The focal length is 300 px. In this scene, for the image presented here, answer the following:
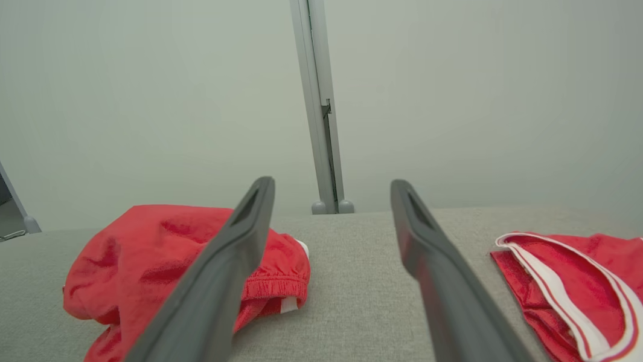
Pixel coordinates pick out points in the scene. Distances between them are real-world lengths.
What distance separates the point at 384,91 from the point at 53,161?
37.45 inches

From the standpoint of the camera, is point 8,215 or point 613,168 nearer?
point 613,168

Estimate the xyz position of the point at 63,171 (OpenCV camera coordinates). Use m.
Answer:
(-0.753, -0.027, 0.868)

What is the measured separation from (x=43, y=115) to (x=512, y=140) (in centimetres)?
119.4

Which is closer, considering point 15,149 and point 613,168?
point 613,168

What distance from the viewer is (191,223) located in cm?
26.9

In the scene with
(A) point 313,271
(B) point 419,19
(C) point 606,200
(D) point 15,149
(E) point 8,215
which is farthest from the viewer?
(E) point 8,215

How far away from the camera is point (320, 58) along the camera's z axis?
2.051 ft

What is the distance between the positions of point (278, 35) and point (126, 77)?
1.301 feet

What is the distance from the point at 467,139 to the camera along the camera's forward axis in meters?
0.636

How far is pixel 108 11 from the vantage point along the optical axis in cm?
65.9

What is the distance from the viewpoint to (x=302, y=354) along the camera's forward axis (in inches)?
9.40

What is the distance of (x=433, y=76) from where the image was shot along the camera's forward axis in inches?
23.48

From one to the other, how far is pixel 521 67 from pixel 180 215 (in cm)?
65.7

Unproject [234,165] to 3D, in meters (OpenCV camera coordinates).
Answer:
(-0.222, -0.040, 0.764)

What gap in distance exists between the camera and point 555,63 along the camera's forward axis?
0.543 metres

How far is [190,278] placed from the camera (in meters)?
0.069

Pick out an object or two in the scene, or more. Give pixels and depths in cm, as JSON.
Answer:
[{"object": "garment", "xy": [151, 258], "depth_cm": 22.3}, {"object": "jersey", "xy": [609, 294], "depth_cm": 22.6}]
